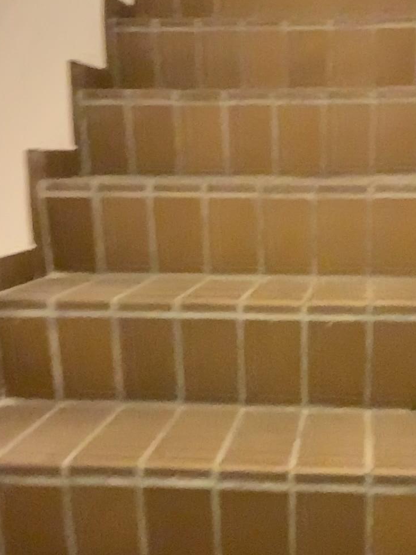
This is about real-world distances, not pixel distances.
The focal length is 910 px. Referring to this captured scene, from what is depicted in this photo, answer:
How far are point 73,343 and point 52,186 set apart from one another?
384 millimetres

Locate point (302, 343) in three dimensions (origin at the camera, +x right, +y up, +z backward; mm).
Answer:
(157, -110, -1498)

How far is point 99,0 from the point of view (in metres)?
2.17

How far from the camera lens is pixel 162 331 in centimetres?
154

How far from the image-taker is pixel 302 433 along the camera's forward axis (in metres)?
1.36

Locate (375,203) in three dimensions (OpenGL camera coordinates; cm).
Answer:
(32, 14, -171)

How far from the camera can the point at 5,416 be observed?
149 centimetres

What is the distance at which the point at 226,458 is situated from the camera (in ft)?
4.20

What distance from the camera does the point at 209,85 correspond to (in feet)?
7.15

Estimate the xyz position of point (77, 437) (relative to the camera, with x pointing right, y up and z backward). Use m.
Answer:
(-0.20, -0.24, -1.38)

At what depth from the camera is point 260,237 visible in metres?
1.78

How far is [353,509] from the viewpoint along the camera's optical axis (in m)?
1.24

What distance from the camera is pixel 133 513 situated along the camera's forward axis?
131 centimetres
